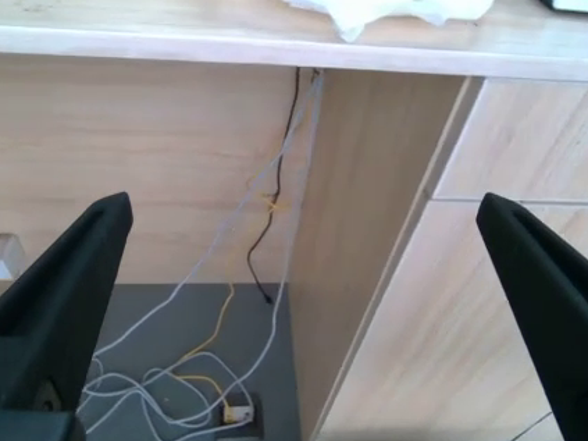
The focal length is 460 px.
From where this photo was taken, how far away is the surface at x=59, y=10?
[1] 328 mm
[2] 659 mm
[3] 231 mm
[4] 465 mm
1
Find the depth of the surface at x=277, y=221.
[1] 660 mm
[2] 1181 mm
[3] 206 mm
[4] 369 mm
2
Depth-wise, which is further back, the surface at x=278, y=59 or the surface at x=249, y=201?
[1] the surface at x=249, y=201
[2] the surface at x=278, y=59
1
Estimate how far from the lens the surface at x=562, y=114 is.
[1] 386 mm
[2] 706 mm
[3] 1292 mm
1
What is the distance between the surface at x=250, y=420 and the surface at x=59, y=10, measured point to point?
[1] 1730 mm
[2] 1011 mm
2
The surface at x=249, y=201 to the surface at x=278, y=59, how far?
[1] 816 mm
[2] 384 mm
1
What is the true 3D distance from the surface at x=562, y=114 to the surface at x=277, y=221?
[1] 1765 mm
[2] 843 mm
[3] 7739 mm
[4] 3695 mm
2
